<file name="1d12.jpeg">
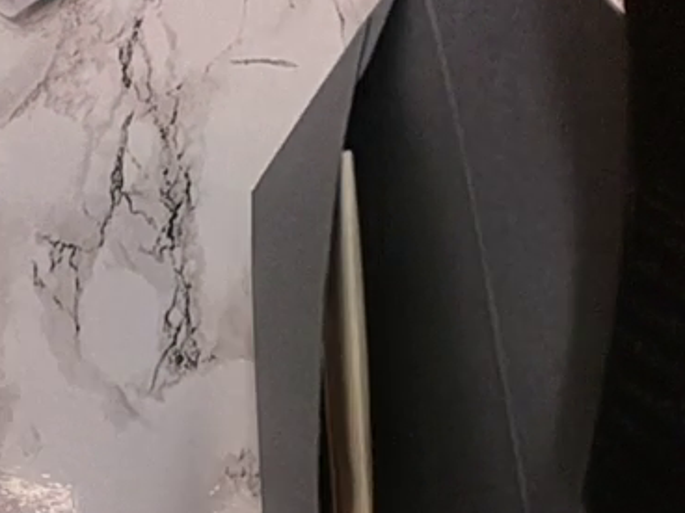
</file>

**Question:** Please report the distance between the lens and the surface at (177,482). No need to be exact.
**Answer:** It's 18 cm away.

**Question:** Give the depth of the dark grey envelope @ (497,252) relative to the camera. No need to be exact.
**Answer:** Approximately 8 cm.

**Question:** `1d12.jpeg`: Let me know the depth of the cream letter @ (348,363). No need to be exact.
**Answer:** Roughly 9 cm from the viewpoint.

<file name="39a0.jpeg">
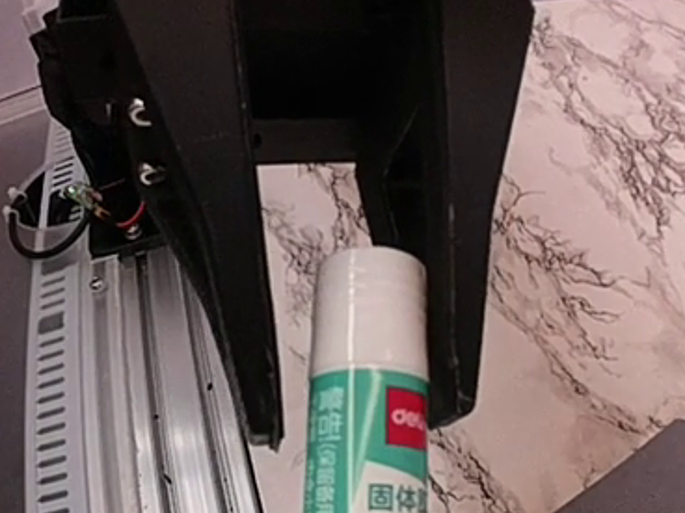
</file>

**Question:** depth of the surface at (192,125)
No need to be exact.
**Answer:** That's 10 cm.

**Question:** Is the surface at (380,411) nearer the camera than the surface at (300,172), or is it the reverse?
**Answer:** The surface at (380,411) is in front.

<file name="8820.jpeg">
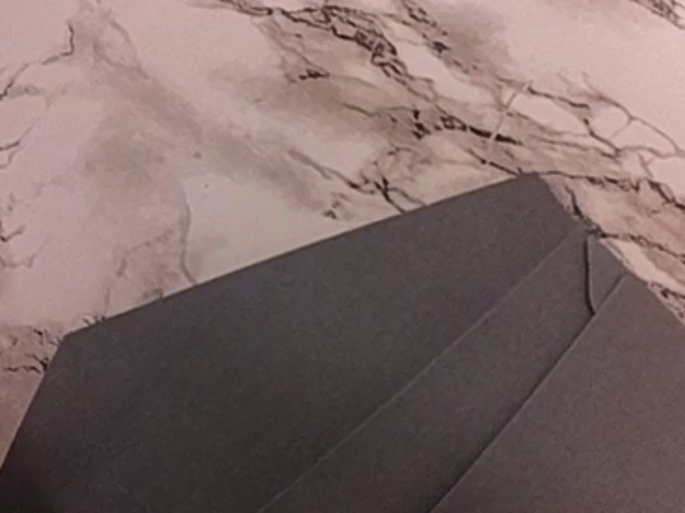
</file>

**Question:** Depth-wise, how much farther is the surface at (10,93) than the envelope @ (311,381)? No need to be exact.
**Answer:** The gap is 5 cm.

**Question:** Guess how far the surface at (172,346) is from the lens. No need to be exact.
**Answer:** 15 cm or so.

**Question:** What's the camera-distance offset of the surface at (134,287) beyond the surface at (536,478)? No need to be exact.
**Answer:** Close to 3 cm.

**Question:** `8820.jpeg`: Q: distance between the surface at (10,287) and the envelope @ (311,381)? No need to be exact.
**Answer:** I'd say 9 cm.

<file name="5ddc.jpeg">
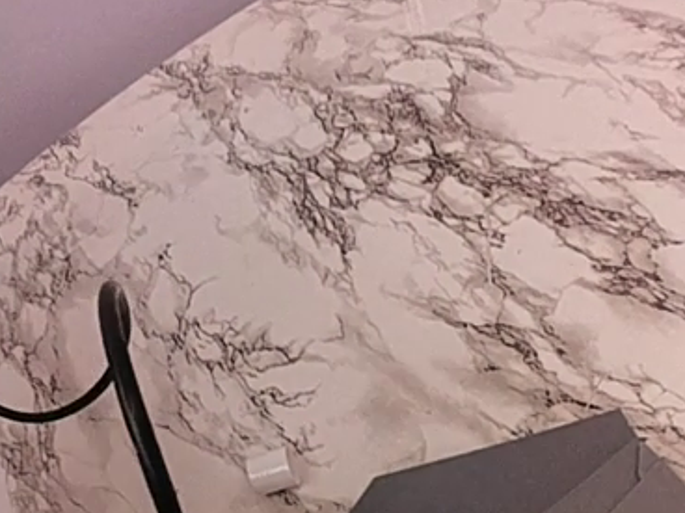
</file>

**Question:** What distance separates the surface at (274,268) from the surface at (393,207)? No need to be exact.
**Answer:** approx 8 cm

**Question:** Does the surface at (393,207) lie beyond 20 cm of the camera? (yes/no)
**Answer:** yes

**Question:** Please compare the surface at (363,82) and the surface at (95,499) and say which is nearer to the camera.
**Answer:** The surface at (95,499) is in front.

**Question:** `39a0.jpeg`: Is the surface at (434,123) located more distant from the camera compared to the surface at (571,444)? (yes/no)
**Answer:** no

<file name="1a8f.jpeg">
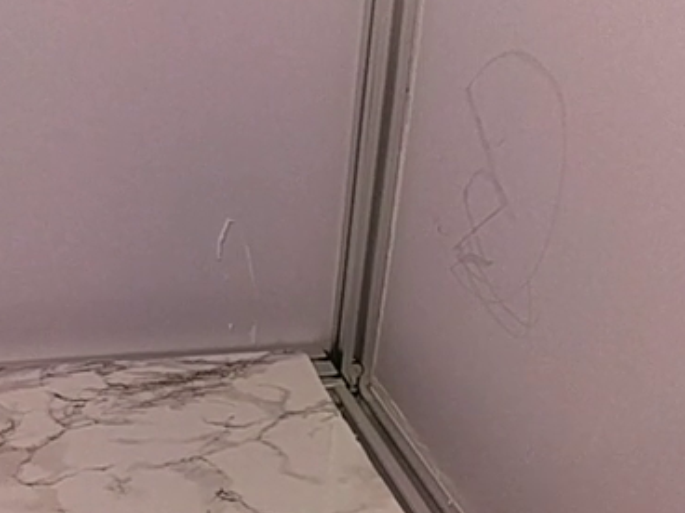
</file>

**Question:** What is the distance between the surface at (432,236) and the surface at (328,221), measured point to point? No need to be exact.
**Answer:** The distance is about 11 cm.

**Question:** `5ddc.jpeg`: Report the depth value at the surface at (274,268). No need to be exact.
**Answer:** 39 cm or so.

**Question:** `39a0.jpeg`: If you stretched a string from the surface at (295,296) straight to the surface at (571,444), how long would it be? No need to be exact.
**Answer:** approx 18 cm

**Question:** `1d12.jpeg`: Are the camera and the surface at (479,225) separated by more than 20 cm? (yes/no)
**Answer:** no

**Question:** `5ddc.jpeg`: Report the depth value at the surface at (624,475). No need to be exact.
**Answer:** Maybe 26 cm.

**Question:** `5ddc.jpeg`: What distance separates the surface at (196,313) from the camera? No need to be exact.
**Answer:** It's roughly 39 cm from the lens.

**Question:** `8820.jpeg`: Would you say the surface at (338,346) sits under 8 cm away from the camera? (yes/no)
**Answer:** no

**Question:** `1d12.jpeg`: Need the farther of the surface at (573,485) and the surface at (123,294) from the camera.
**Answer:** The surface at (123,294) is the more distant one.

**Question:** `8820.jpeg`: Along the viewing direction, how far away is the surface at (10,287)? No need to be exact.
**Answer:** About 16 cm.

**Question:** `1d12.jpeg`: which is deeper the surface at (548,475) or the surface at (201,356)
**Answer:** Probably the surface at (201,356).

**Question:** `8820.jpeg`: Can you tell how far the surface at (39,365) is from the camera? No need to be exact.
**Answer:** The camera is 15 cm from the surface at (39,365).

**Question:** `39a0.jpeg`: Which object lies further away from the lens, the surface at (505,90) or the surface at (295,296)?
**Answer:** It would be the surface at (295,296).

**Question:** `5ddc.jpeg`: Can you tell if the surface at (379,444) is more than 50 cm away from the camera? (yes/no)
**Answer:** no

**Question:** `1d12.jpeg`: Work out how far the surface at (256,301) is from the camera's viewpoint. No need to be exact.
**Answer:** Its depth is about 21 cm.

